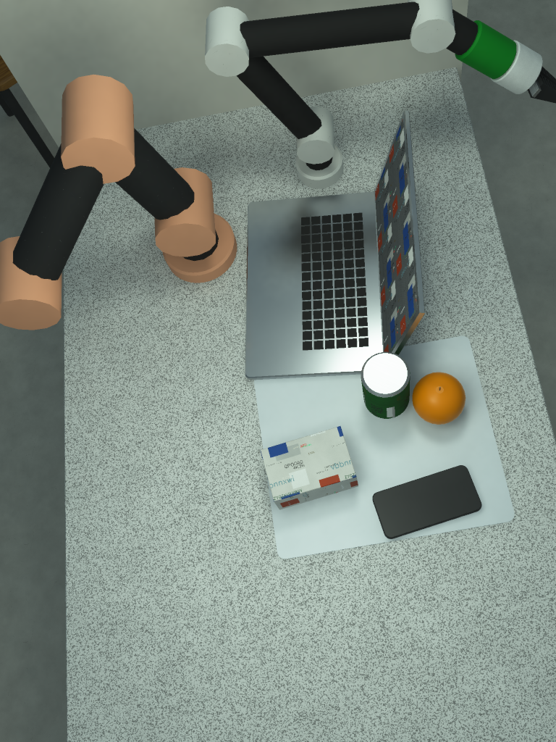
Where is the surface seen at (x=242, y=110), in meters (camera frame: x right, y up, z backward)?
(-0.070, 0.517, -1.561)

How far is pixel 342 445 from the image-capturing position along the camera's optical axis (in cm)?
120.7

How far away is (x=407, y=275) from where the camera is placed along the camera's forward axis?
46.08 inches

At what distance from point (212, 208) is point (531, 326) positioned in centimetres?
108.8

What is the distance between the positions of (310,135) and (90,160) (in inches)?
16.44

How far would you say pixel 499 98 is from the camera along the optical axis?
2.353 meters

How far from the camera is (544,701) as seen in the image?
3.586ft

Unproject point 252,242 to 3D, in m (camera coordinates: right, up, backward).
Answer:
(-0.047, 0.233, -1.426)

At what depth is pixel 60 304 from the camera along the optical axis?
122.0cm

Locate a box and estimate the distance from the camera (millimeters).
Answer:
[309, 468], 1201 millimeters

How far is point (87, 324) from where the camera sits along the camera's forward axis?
1428 mm

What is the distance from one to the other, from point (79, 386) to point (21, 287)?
0.872ft

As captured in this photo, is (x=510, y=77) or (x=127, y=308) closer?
(x=510, y=77)

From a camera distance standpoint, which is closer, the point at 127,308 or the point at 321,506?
the point at 321,506

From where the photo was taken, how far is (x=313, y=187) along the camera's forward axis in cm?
145.9

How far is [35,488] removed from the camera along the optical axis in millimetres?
2100

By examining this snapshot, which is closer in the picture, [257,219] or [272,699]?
[272,699]

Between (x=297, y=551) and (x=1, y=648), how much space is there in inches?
43.56

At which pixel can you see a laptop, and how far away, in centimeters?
[334, 275], 137.4 centimeters
